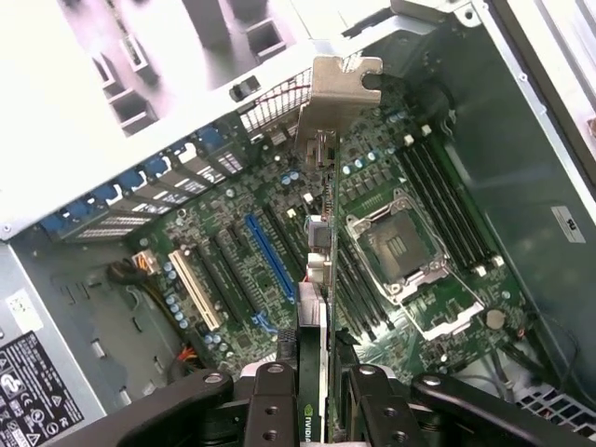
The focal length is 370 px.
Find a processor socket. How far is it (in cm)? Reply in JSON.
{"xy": [398, 247], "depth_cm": 37.1}
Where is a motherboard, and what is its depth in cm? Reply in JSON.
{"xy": [429, 293], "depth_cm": 37.1}
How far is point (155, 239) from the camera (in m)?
0.370
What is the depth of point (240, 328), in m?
0.369
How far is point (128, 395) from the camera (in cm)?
25.4
